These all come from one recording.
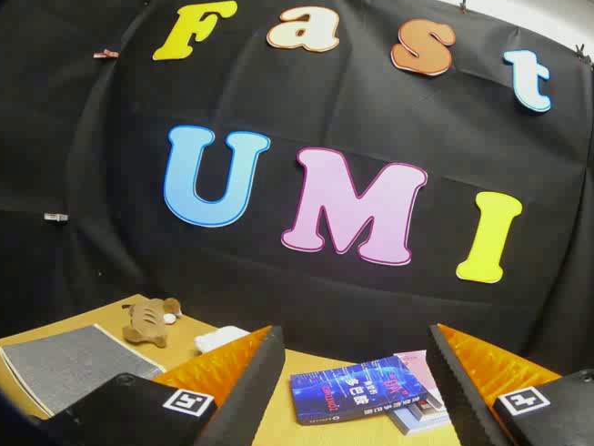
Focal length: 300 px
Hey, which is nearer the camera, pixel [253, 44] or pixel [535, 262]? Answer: Of pixel [253, 44] and pixel [535, 262], nearest the camera position is pixel [535, 262].
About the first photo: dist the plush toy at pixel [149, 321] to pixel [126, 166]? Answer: The actual distance between the plush toy at pixel [149, 321] and pixel [126, 166] is close to 59.8 cm.
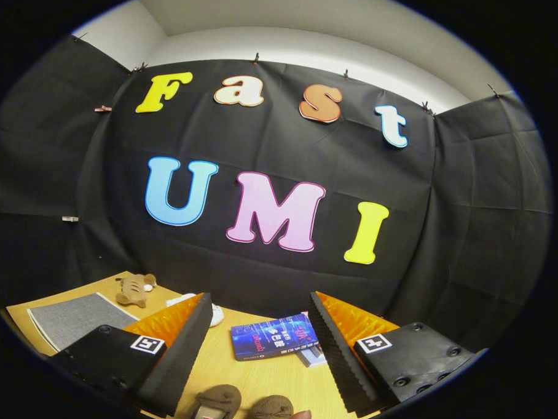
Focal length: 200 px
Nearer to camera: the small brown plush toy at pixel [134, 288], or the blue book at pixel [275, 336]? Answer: For the small brown plush toy at pixel [134, 288] versus the blue book at pixel [275, 336], closer to the camera is the blue book.
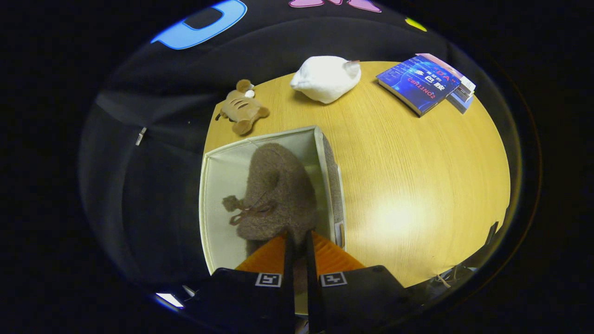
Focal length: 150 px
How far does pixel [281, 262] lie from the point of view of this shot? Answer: By my estimate, pixel [281, 262] is 8.7 cm from the camera.
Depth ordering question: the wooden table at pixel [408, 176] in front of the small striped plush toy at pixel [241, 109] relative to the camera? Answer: Yep
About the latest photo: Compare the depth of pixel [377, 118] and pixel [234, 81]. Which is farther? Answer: Between pixel [377, 118] and pixel [234, 81], the greater distance from the camera belongs to pixel [234, 81].
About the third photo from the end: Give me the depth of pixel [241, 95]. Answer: The camera sees pixel [241, 95] at a depth of 81.8 cm.
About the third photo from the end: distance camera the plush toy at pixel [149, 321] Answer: The depth of the plush toy at pixel [149, 321] is 70.1 cm.
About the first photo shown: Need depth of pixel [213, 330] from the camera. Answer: The distance from the camera to pixel [213, 330] is 83.7 cm.
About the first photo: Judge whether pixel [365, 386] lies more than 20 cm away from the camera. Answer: Yep
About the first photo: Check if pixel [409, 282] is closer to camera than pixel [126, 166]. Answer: Yep
